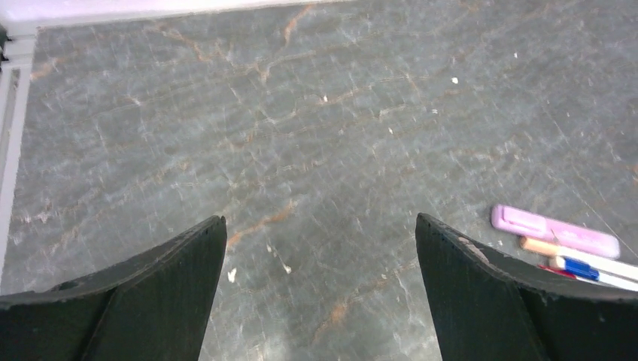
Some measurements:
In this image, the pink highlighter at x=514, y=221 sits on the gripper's right.
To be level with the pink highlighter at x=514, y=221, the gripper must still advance 7.9 cm.
